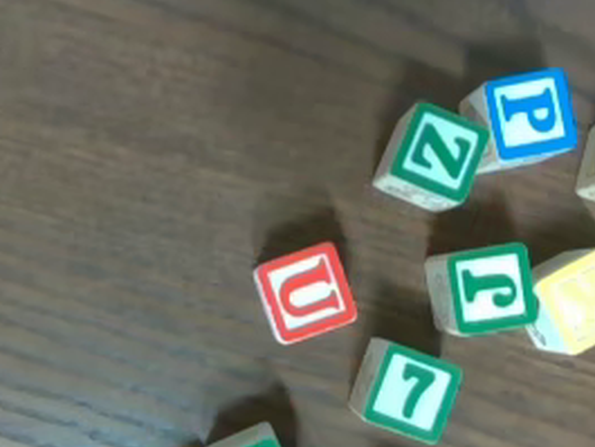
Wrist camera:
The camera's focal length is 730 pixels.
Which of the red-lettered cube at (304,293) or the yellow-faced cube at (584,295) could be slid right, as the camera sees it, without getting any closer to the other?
the yellow-faced cube

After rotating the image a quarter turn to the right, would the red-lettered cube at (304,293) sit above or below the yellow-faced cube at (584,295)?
above

